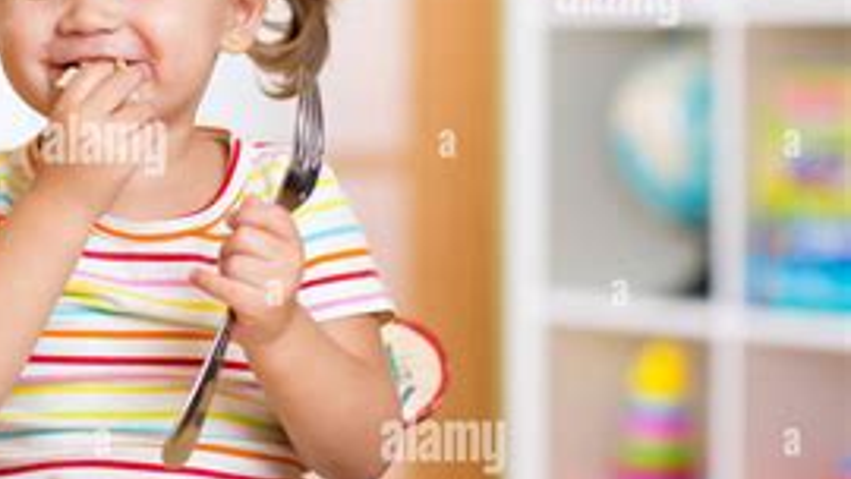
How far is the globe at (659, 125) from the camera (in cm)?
374.6
